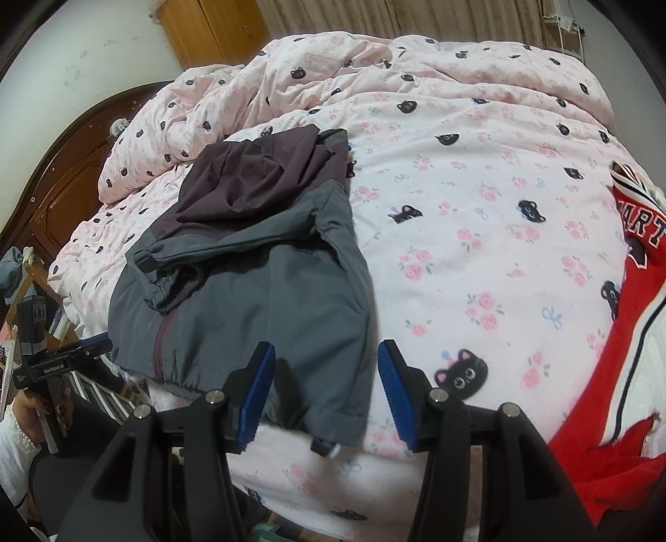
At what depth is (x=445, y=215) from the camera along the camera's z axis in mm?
203

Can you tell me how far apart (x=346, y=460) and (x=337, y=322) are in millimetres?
100

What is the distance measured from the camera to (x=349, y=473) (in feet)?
0.460

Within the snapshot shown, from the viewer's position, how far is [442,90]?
34.0cm

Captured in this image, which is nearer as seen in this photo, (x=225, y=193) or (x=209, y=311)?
(x=209, y=311)

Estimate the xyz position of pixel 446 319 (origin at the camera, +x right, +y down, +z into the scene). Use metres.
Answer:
(0.078, 0.025, 0.152)

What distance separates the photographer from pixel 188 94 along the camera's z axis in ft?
2.151

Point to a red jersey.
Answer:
[624,316]

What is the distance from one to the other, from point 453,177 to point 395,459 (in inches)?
10.62

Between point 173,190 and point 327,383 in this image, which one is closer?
point 327,383

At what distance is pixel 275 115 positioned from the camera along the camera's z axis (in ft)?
1.713

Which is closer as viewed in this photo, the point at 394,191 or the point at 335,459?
the point at 335,459

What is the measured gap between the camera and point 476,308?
0.148m

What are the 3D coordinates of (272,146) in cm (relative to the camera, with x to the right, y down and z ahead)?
(-7.1, -17.7, 30.1)

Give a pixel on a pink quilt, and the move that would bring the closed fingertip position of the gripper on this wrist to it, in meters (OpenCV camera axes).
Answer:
[478, 217], offset (0.133, -0.092, 0.063)

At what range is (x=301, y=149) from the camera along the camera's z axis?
26.3 cm

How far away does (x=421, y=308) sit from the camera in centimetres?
16.1

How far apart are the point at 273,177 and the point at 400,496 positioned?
0.297m
